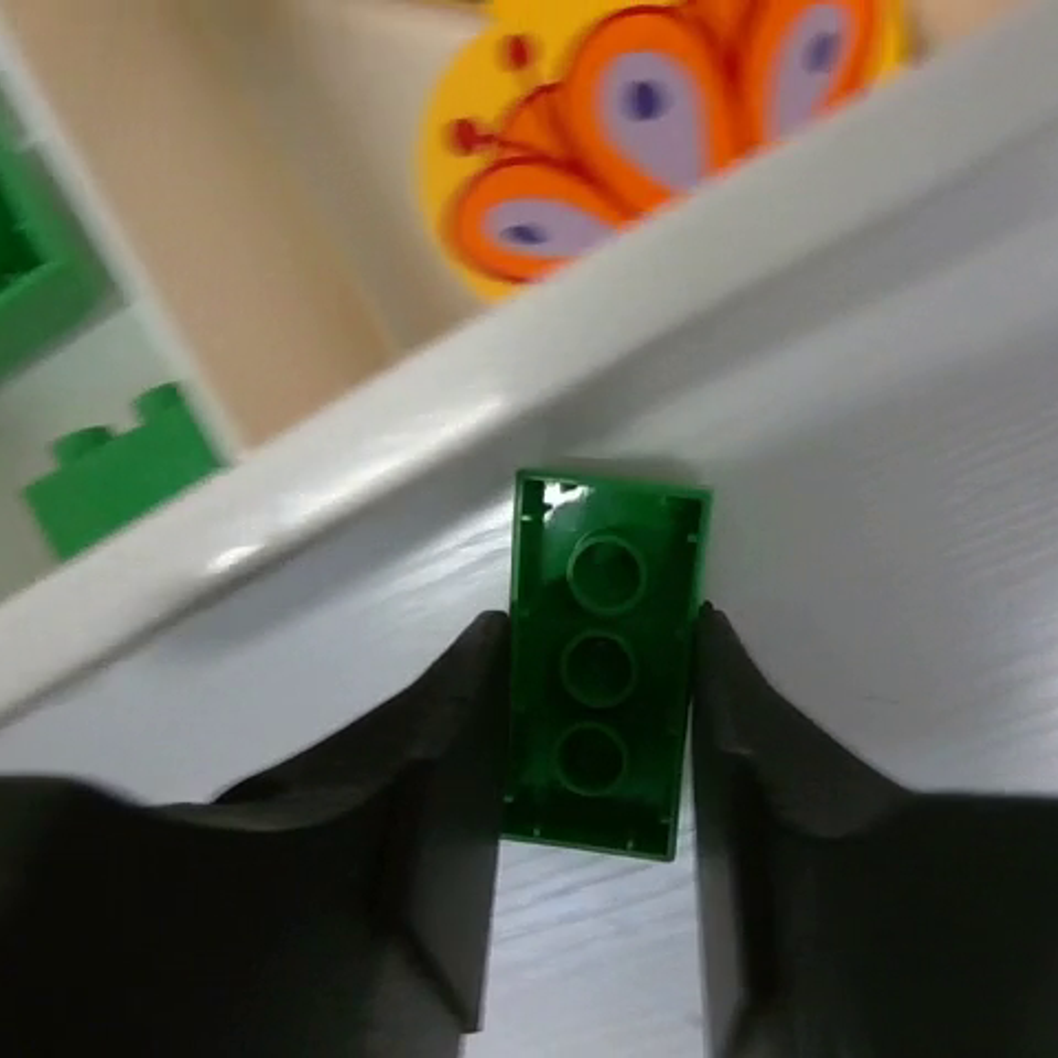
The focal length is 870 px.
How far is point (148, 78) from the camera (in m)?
0.107
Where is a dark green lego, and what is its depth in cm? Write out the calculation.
Location: (605, 589)
Endpoints: (578, 846), (614, 480)
Apparent span = √((614 - 578)² + (846 - 480)²) = 368 px
Physical span ≈ 5.9 cm
Distance from the camera = focal length × physical span / apparent span = 870 × 5.9 / 368 = 13.9 cm
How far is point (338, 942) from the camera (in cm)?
6.0
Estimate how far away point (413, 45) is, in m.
0.137
